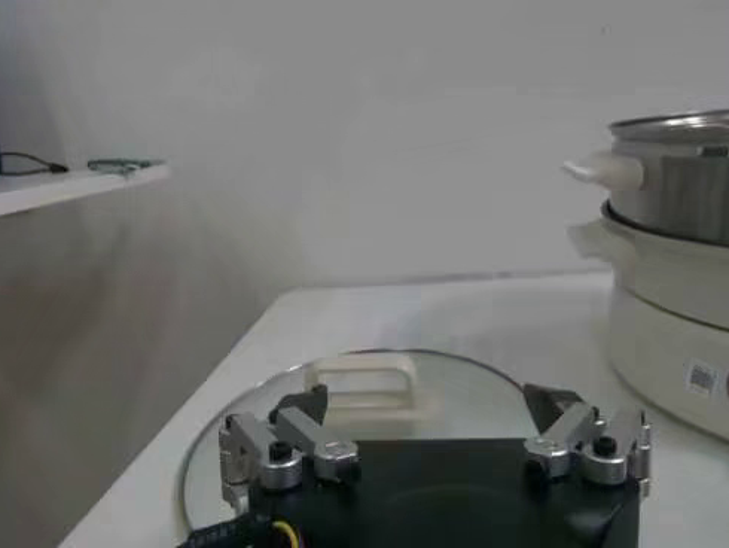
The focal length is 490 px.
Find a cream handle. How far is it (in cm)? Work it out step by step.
Position in the image: (610, 170)
Edges: (571, 160), (642, 179)
Span in the image = √((642 - 571)² + (179 - 160)²) = 73 px
Real span ≈ 5.8 cm
Depth = focal length × real span / span in the image = 490 × 5.8 / 73 = 38.9 cm
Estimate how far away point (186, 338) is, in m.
0.829
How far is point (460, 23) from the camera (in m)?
0.638
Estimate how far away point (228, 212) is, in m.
0.752
